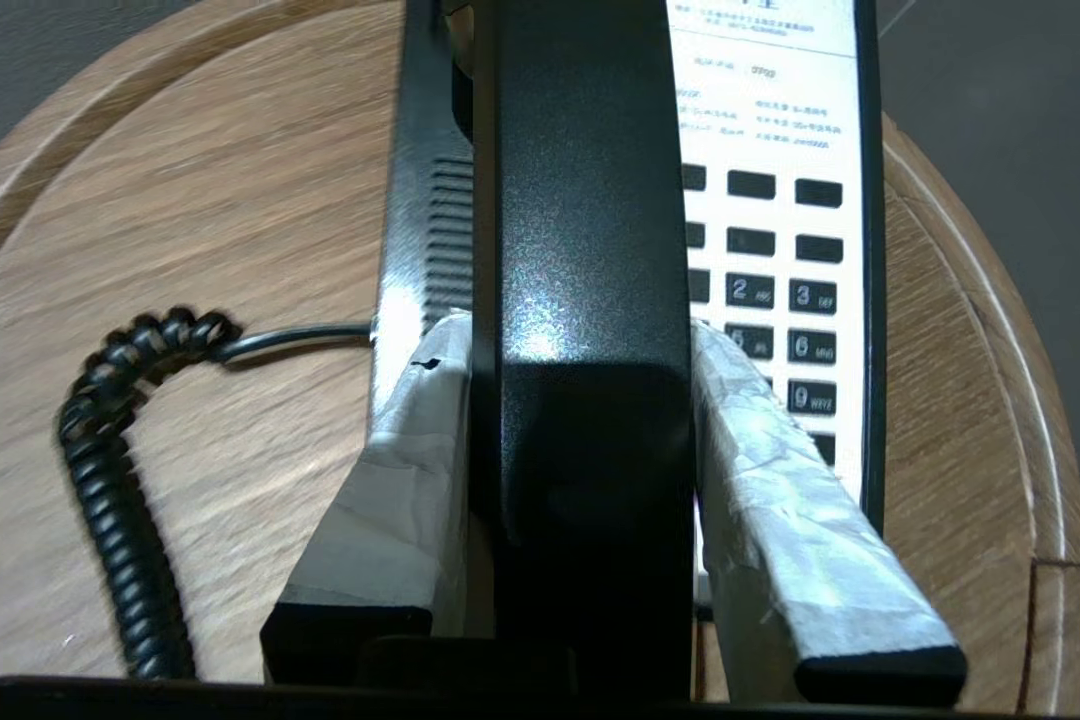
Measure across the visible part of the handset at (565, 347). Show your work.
Actual span: about 3.2 cm
Edges: (473, 347), (689, 349)
Span in the image = sqrt((689 - 473)^2 + (349 - 347)^2) = 216 px
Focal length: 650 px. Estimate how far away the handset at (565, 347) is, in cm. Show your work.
Depth = focal length * actual span / span in the image = 650 * 3.2 / 216 = 9.6 cm
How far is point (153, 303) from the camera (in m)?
0.216
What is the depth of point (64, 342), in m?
0.210
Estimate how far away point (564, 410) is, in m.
0.092
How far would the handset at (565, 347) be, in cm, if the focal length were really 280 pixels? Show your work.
Depth = focal length * actual span / span in the image = 280 * 3.2 / 216 = 4.1 cm
